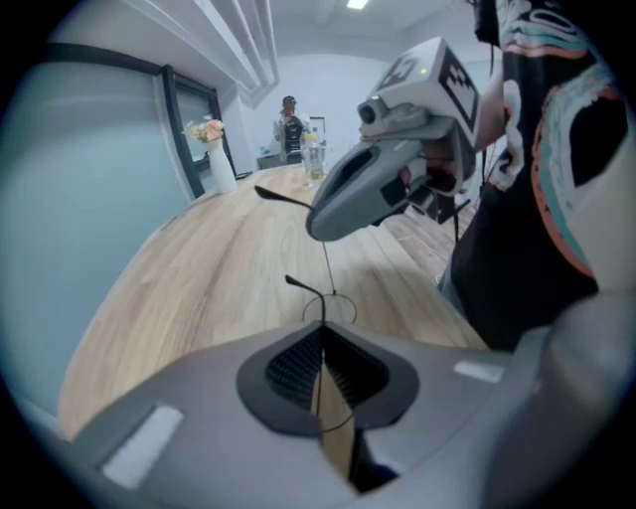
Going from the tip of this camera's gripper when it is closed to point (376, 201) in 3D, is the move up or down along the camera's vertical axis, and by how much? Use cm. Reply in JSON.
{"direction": "up", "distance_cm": 8.7}

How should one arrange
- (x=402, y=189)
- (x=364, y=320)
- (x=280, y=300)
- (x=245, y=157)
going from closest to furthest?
(x=402, y=189) → (x=364, y=320) → (x=280, y=300) → (x=245, y=157)

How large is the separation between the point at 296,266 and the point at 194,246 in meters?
0.271

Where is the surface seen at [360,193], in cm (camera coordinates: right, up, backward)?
(2.8, 3.8, -9.7)

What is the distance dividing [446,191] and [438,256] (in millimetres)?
1453

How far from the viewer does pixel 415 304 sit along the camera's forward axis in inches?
5.85

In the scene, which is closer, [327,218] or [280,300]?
[327,218]

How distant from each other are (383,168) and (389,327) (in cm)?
14.4

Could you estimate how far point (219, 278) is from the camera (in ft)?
0.686

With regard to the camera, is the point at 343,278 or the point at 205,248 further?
the point at 205,248

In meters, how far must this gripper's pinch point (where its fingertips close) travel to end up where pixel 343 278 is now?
0.087

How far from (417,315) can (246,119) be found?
8.772 feet

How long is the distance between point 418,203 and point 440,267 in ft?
4.398

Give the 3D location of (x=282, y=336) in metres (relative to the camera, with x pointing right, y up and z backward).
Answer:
(-0.021, -0.052, -0.080)

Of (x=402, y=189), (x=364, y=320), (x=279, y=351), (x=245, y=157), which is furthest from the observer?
(x=245, y=157)

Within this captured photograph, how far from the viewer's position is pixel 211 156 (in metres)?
0.520

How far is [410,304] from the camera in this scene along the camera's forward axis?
0.150 meters

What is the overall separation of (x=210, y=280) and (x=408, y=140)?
296 mm

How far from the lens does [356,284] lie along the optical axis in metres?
0.182

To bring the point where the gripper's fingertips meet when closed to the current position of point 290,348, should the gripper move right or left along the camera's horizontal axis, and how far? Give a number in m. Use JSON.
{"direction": "left", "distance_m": 0.022}

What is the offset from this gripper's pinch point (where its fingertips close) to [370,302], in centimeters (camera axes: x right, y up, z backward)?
(5.1, -0.8, -5.0)

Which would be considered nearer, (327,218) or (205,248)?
(327,218)

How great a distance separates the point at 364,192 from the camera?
0.096 meters

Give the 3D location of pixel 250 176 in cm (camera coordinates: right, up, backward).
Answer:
(-43.6, 46.7, -86.7)

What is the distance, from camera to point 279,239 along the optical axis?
0.278 metres

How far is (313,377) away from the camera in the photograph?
0.084m

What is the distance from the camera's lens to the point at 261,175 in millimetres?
832
